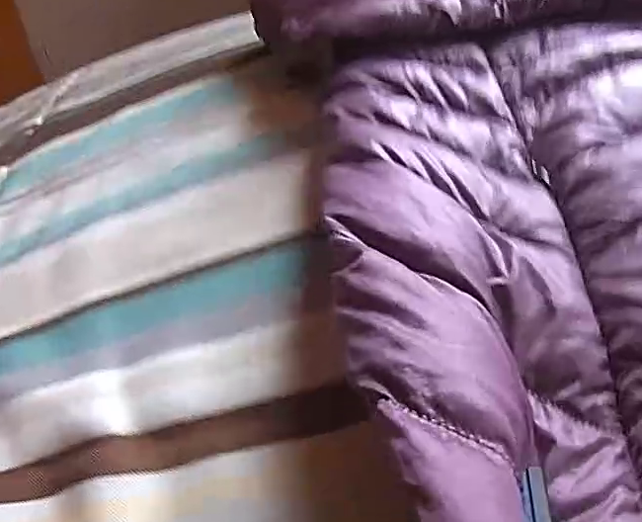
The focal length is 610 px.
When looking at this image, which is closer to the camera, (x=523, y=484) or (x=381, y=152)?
(x=523, y=484)

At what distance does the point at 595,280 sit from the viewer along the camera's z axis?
17.6 centimetres

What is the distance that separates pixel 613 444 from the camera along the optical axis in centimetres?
13.7

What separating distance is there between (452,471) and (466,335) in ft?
0.152

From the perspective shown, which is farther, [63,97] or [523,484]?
[63,97]

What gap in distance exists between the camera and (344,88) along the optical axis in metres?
0.298

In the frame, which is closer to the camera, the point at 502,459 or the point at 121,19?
the point at 502,459

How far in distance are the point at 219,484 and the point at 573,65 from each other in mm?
246

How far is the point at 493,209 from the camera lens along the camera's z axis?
0.686ft

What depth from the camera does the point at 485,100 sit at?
0.895 ft

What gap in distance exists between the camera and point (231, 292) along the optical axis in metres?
0.244

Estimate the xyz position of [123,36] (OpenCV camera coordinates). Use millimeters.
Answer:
(-525, -567, 1429)

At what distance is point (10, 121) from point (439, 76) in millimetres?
471

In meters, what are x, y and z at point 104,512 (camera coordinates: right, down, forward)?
(-0.071, 0.073, 0.170)

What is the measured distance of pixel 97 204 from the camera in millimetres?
350

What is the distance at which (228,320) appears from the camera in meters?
0.230
